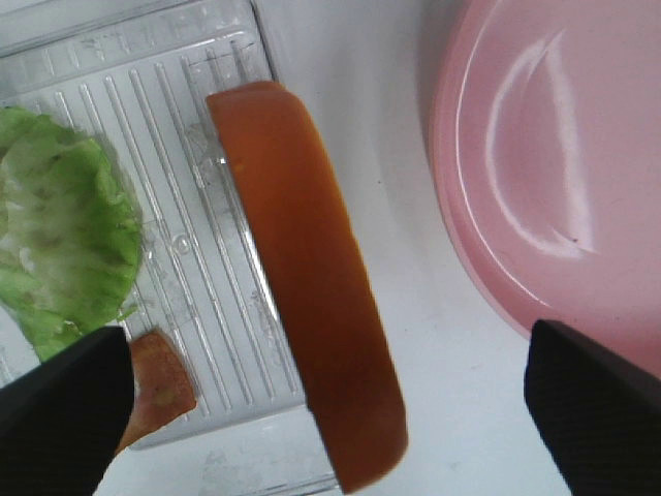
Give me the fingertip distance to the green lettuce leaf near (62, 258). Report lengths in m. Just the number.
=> 0.150
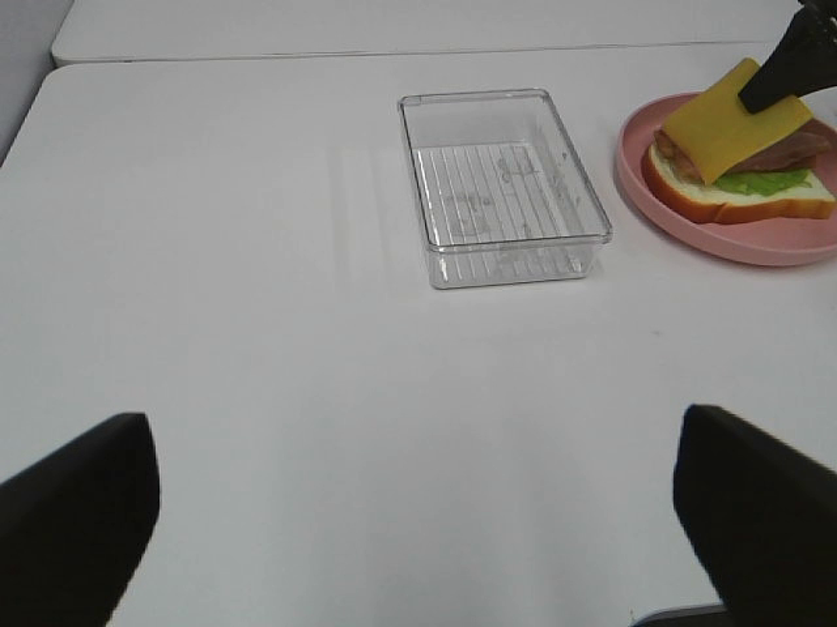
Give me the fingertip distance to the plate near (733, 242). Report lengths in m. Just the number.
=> 0.441
